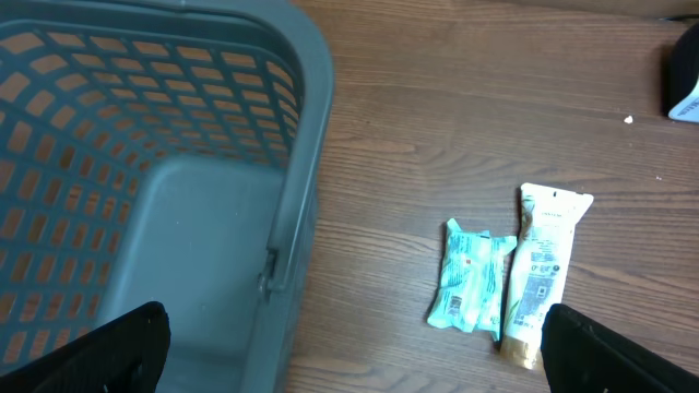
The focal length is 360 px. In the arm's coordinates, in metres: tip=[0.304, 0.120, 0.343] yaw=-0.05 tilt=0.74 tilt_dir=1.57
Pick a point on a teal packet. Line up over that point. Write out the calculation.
Teal packet: pixel (470, 294)
Going straight down, the gripper lands at: (361, 304)
Gap right in the image ~ 0.124 m
Gap up in the image ~ 0.012 m
Image right, in the arm's axes = (cos(yaw), sin(yaw)) = (cos(-0.05), sin(-0.05)) = (0.999, -0.050)
Image up, in the arm's axes = (-sin(yaw), cos(yaw)) = (0.050, 0.999)
Move = gap right * image right + gap up * image up = 0.124 * (0.999, -0.050) + 0.012 * (0.050, 0.999) = (0.124, 0.006) m
Target = tip + move = (0.304, 0.120) + (0.124, 0.006) = (0.428, 0.126) m
Distance to move = sqrt(0.124**2 + 0.006**2) = 0.124 m
Lined up already (within 0.02 m)? 0.124 >= 0.02, so no
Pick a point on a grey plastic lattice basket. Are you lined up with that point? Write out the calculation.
Grey plastic lattice basket: pixel (166, 94)
Going straight down, the gripper lands at: (361, 304)
Gap right in the image ~ -0.174 m
Gap up in the image ~ 0.183 m
Image right, in the arm's axes = (cos(yaw), sin(yaw)) = (cos(-0.05), sin(-0.05)) = (0.999, -0.050)
Image up, in the arm's axes = (-sin(yaw), cos(yaw)) = (0.050, 0.999)
Move = gap right * image right + gap up * image up = -0.174 * (0.999, -0.050) + 0.183 * (0.050, 0.999) = (-0.165, 0.192) m
Target = tip + move = (0.304, 0.120) + (-0.165, 0.192) = (0.139, 0.312) m
Distance to move = sqrt((-0.165)**2 + 0.192**2) = 0.253 m
Lined up (within 0.02 m)? 0.253 >= 0.02, so no
